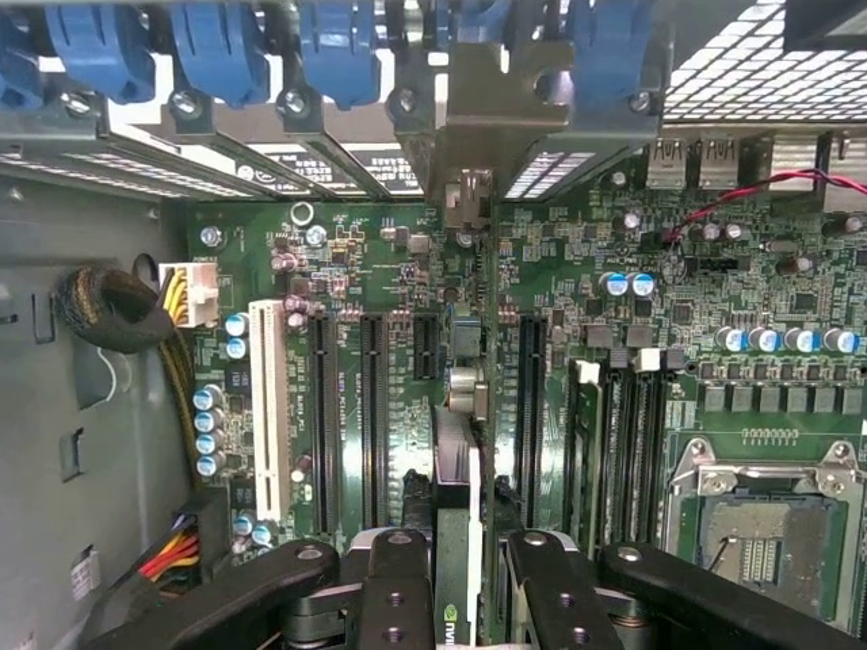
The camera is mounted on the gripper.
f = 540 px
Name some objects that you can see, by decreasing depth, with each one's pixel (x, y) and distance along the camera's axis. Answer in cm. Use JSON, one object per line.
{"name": "green motherboard", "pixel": [698, 398], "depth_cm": 20.8}
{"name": "white PCI slot", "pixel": [268, 360], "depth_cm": 20.3}
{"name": "white power connector", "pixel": [199, 298], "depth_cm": 19.2}
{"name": "red wire", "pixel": [702, 213], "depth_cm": 16.9}
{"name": "black cable bundle", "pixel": [107, 308], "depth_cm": 15.5}
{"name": "blue plastic clip", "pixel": [104, 48], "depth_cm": 8.3}
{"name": "blue plastic clip", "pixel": [340, 61], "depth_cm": 8.2}
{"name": "blue plastic clip", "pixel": [220, 45], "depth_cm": 8.1}
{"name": "blue plastic clip", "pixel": [610, 38], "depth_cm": 7.9}

